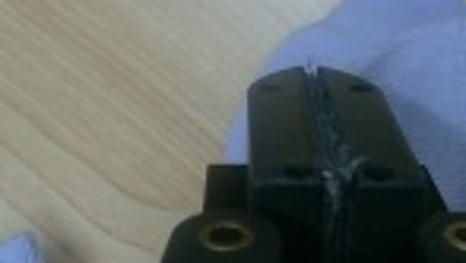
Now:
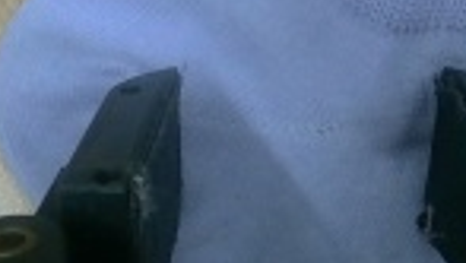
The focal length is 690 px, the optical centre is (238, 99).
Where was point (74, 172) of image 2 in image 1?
on the gripper
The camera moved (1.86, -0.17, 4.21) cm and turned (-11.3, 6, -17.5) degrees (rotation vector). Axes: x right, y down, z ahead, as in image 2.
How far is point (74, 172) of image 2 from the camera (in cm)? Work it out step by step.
Same point in image 1: it moves with the camera, so can't triangulate
Depth by eye ~ 7.1 cm
